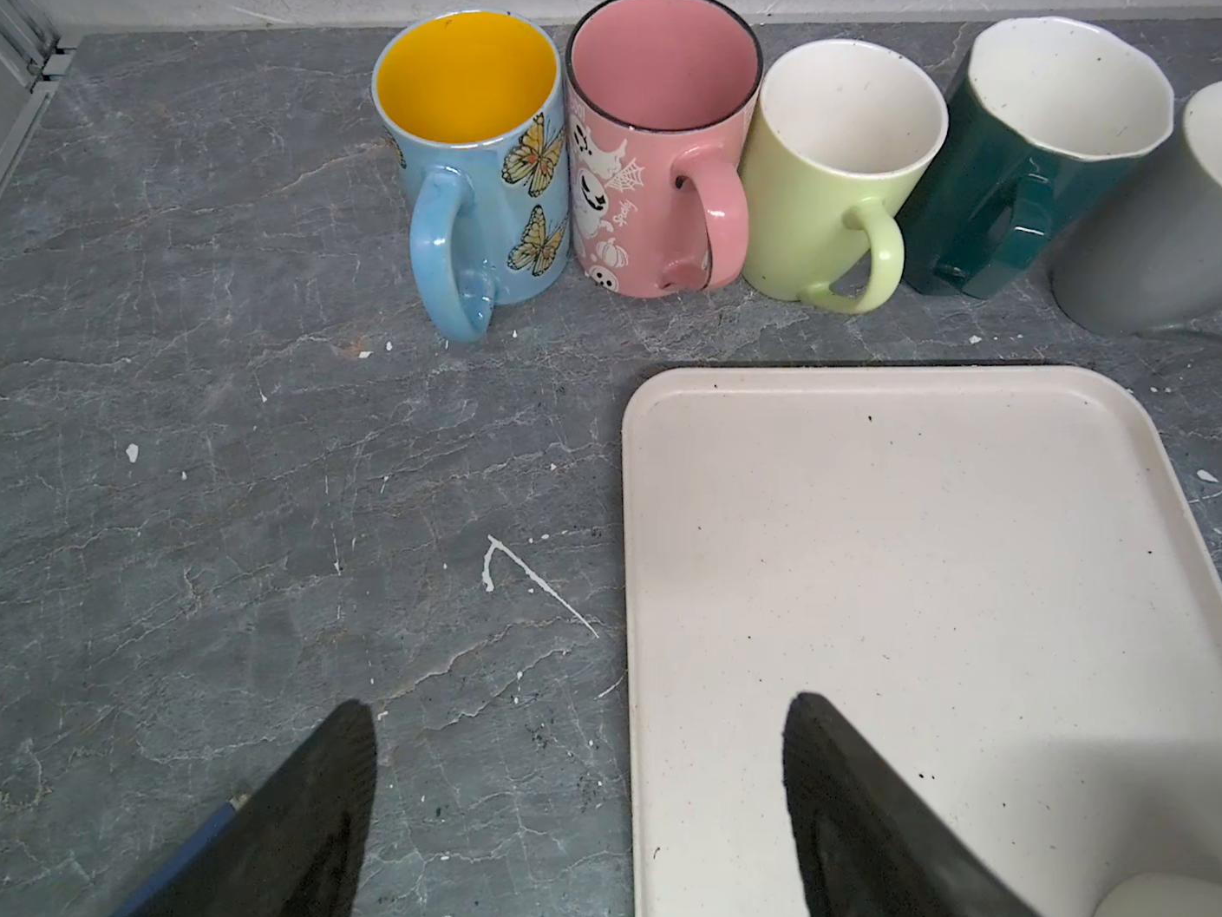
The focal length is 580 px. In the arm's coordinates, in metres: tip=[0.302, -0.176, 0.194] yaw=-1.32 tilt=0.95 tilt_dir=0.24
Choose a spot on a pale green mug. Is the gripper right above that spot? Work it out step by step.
Pale green mug: at (853, 117)
Where the gripper would land: (575, 736)
Gap right in the picture ≈ 0.144 m
Gap up in the picture ≈ 0.263 m
Picture right, in the arm's axes = (cos(yaw), sin(yaw)) = (cos(-1.32), sin(-1.32)) = (0.248, -0.969)
Picture up, in the arm's axes = (-sin(yaw), cos(yaw)) = (0.969, 0.248)
Move = gap right × picture right + gap up × picture up = 0.144 × (0.248, -0.969) + 0.263 × (0.969, 0.248) = (0.291, -0.074) m
Goal = tip + move = (0.302, -0.176) + (0.291, -0.074) = (0.593, -0.250) m
Length of the move = √(0.291² + (-0.074)²) = 0.300 m
Lined up (within 0.02 m)? 0.300 ≥ 0.02, so no
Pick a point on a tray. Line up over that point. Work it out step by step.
Tray: at (923, 544)
Where the gripper would land: (575, 736)
Gap right in the picture ≈ 0.170 m
Gap up in the picture ≈ 0.076 m
Picture right, in the arm's axes = (cos(yaw), sin(yaw)) = (cos(-1.32), sin(-1.32)) = (0.248, -0.969)
Picture up, in the arm's axes = (-sin(yaw), cos(yaw)) = (0.969, 0.248)
Move = gap right × picture right + gap up × picture up = 0.170 × (0.248, -0.969) + 0.076 × (0.969, 0.248) = (0.116, -0.146) m
Goal = tip + move = (0.302, -0.176) + (0.116, -0.146) = (0.418, -0.322) m
Length of the move = √(0.116² + (-0.146)²) = 0.186 m
Lined up to begin with (within 0.02 m)? 0.186 ≥ 0.02, so no
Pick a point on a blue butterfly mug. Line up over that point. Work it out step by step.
Blue butterfly mug: at (467, 81)
Where the gripper would land: (575, 736)
Gap right in the picture ≈ -0.053 m
Gap up in the picture ≈ 0.275 m
Picture right, in the arm's axes = (cos(yaw), sin(yaw)) = (cos(-1.32), sin(-1.32)) = (0.248, -0.969)
Picture up, in the arm's axes = (-sin(yaw), cos(yaw)) = (0.969, 0.248)
Move = gap right × picture right + gap up × picture up = -0.053 × (0.248, -0.969) + 0.275 × (0.969, 0.248) = (0.253, 0.120) m
Goal = tip + move = (0.302, -0.176) + (0.253, 0.120) = (0.555, -0.056) m
Length of the move = √(0.253² + 0.120²) = 0.280 m
Lined up to begin with (within 0.02 m)? 0.280 ≥ 0.02, so no
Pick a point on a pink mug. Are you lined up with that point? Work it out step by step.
Pink mug: at (663, 52)
Where the gripper would land: (575, 736)
Gap right in the picture ≈ 0.045 m
Gap up in the picture ≈ 0.281 m
Picture right, in the arm's axes = (cos(yaw), sin(yaw)) = (cos(-1.32), sin(-1.32)) = (0.248, -0.969)
Picture up, in the arm's axes = (-sin(yaw), cos(yaw)) = (0.969, 0.248)
Move = gap right × picture right + gap up × picture up = 0.045 × (0.248, -0.969) + 0.281 × (0.969, 0.248) = (0.283, 0.026) m
Goal = tip + move = (0.302, -0.176) + (0.283, 0.026) = (0.585, -0.150) m
Length of the move = √(0.283² + 0.026²) = 0.284 m
Lined up (within 0.02 m)? 0.284 ≥ 0.02, so no
